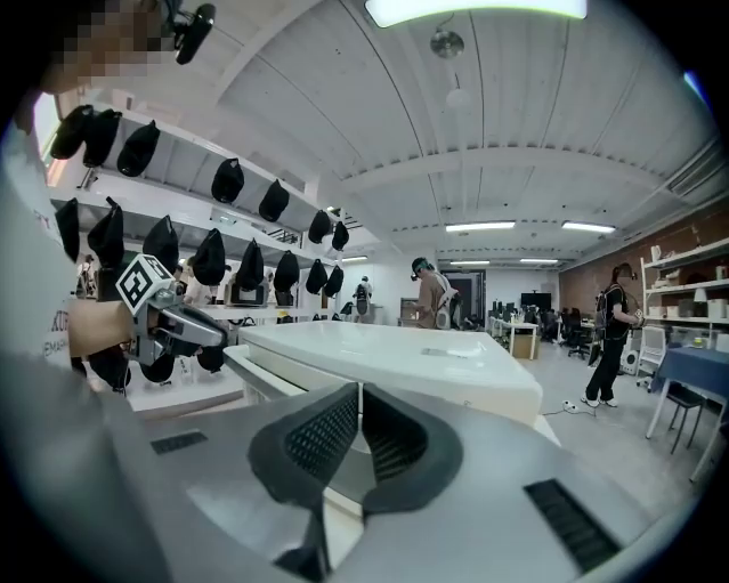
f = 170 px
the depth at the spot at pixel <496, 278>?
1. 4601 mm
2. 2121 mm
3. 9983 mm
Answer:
1
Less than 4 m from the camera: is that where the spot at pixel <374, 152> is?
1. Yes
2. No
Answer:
1
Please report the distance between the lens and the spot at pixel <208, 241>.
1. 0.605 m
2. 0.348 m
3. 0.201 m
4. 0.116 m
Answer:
1
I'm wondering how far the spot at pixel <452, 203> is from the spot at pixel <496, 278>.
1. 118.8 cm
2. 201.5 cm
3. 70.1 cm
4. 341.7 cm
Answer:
4
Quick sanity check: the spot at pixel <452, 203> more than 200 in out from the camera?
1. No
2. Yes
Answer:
1
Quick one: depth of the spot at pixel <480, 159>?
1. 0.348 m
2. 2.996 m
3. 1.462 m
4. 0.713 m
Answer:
3
